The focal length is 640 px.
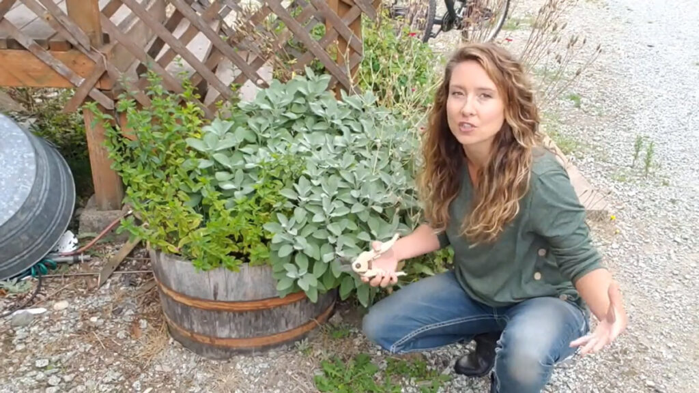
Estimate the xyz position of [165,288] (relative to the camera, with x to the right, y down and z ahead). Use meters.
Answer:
(-0.69, 0.34, 2.39)

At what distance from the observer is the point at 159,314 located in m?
2.71

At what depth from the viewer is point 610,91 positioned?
5.72 meters

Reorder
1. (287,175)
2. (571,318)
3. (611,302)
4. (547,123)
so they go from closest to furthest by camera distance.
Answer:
(611,302) < (571,318) < (287,175) < (547,123)

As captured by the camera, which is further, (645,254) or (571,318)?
(645,254)

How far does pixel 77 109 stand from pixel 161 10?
1.46 meters

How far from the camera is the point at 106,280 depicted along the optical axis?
2914 mm

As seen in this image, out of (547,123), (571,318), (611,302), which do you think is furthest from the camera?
(547,123)

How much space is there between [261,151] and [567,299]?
1.18 m

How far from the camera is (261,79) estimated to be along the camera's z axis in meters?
2.86

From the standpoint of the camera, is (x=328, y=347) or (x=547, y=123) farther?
(x=547, y=123)

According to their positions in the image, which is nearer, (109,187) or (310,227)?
(310,227)

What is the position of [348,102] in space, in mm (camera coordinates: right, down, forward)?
(-4, -393, 2686)

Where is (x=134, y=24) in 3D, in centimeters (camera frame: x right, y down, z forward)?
(-108, -86, 322)

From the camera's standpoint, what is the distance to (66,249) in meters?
3.05

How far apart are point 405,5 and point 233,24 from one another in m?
1.39

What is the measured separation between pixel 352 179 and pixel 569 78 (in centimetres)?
404

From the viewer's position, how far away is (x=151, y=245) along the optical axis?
2.34 m

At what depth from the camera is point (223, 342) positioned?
244cm

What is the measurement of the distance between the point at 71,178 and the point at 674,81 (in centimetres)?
544

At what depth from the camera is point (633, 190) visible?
13.0 feet

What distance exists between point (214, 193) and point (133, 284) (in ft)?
2.92

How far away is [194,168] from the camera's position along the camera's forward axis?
2.41 meters
